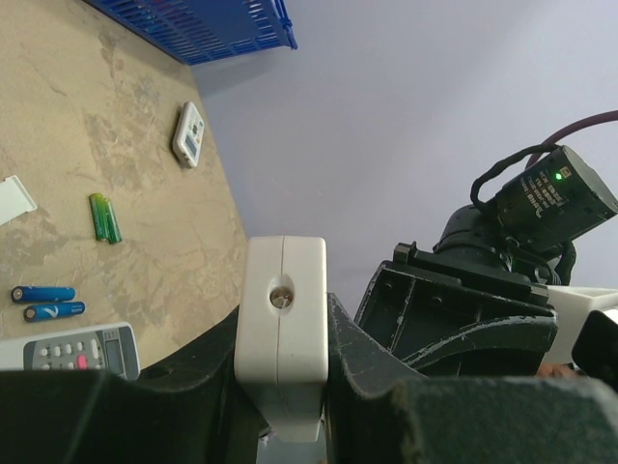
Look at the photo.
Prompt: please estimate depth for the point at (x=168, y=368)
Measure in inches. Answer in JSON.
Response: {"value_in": 2.8}

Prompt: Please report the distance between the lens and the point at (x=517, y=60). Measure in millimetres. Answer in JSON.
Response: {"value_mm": 693}

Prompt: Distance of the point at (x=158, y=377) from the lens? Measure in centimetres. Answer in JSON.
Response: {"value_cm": 6.6}

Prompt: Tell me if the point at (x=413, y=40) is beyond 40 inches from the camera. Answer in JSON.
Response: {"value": false}

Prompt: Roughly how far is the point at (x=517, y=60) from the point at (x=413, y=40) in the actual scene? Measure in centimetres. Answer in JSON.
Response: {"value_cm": 19.5}

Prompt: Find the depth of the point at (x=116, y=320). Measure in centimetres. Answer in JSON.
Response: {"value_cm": 32.9}

